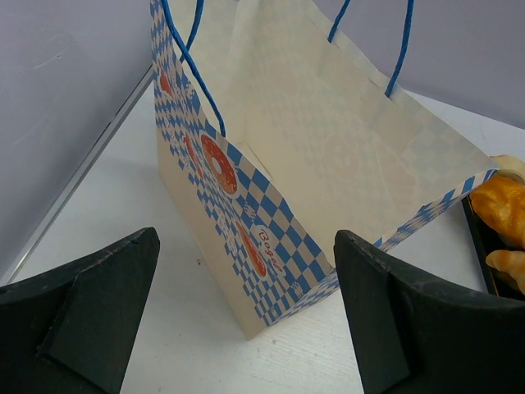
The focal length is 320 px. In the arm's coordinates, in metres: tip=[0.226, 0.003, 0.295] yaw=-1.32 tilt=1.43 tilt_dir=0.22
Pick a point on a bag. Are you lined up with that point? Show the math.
Bag: pixel (320, 156)
Spot straight below the gripper: (209, 334)
Gap right in the picture ≈ 0.107 m
Gap up in the picture ≈ 0.176 m
Picture right, in the arm's axes = (cos(yaw), sin(yaw)) = (cos(-1.32), sin(-1.32)) = (0.248, -0.969)
Picture up, in the arm's axes = (-sin(yaw), cos(yaw)) = (0.969, 0.248)
Move = gap right * picture right + gap up * picture up = 0.107 * (0.248, -0.969) + 0.176 * (0.969, 0.248) = (0.197, -0.060) m
New position = tip + move = (0.226, 0.003) + (0.197, -0.060) = (0.423, -0.057) m
Length of the move = sqrt(0.197^2 + (-0.060)^2) = 0.206 m
Lined up (within 0.02 m)? 0.206 >= 0.02, so no
